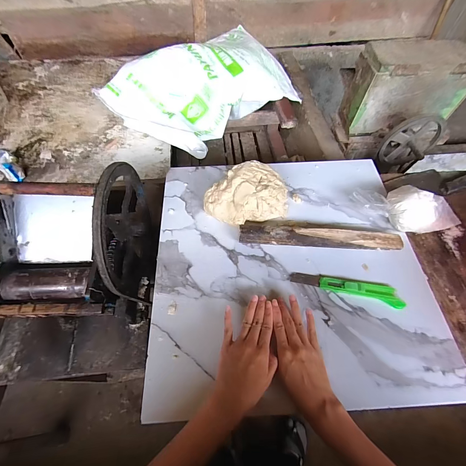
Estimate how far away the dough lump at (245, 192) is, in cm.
53.2
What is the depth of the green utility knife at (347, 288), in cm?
46.2
